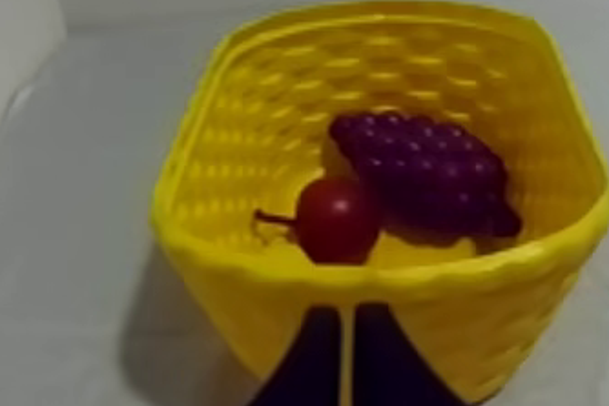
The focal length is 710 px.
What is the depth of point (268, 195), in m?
0.41
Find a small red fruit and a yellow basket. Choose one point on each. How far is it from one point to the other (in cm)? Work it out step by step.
Small red fruit: pixel (336, 223), depth ≈ 36.2 cm
Yellow basket: pixel (454, 62), depth ≈ 41.1 cm
Difference in the image plane ≈ 11.5 cm
Depth difference = 41.1 − 36.2 = 4.9 cm
Total distance = √(difference in the image plane² + depth difference²) = √(11.5² + 4.9²) = 12.5 cm
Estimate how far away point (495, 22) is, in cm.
38.9
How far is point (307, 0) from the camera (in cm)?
66.8
